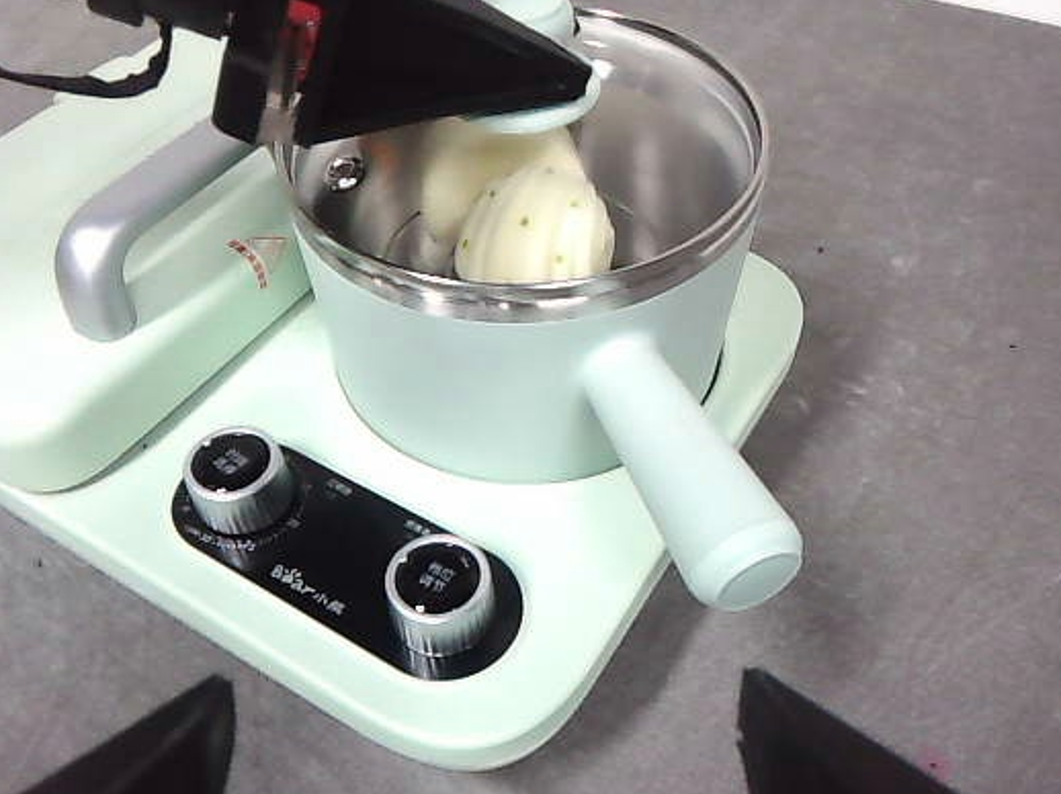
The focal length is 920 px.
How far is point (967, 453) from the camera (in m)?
0.398
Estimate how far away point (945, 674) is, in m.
0.337
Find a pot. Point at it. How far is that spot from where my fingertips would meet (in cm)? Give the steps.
Where the fingertips would meet: pixel (492, 703), depth ≈ 12.3 cm
Pot: pixel (558, 381), depth ≈ 28.5 cm
Forward = object depth - fingertip depth = 28.5 - 12.3 = 16.2 cm
Right of the fingertips ≈ 2.1 cm
Down from the fingertips ≈ -6.1 cm
Total distance = √(forward² + right² + down²) = √(16.2² + 2.1² + (-6.1)²) = 17.4 cm
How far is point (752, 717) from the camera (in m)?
0.115
